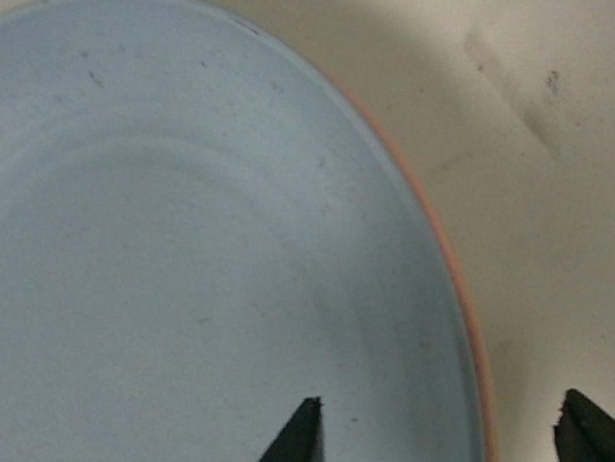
* **lateral correction for the blue plate seen at <130, 319>:** Left: 74 mm.
* **fingers to the blue plate seen at <130, 319> forward along the gripper's axis:** 79 mm.
